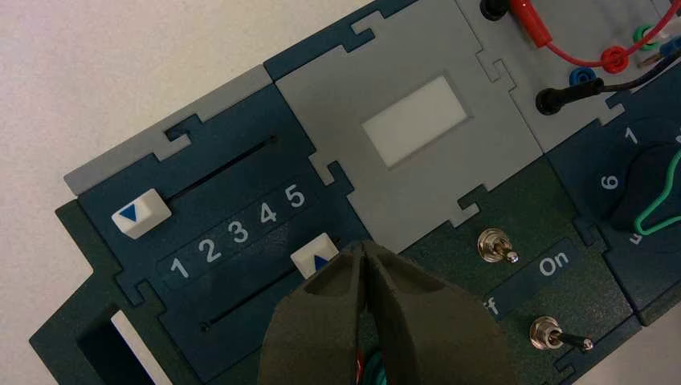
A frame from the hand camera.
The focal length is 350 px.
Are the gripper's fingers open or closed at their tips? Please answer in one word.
Closed
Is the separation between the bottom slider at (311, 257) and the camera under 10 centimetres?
Nope
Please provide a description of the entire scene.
A board made of interlocking grey, dark blue and dark green panels rests on a pale surface. It carries sliders with white knobs, metal toggle switches, a blank white rectangle, and red and black leads. A dark gripper reaches in from the lower edge of the view.
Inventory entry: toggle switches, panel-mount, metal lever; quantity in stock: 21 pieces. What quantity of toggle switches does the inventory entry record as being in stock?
21 pieces
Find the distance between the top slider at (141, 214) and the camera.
13.5 centimetres
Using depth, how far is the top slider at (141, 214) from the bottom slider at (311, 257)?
6.9 centimetres
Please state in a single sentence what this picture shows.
The picture shows a dark gripper above a panel board fitted with sliders, toggle switches and coloured leads.
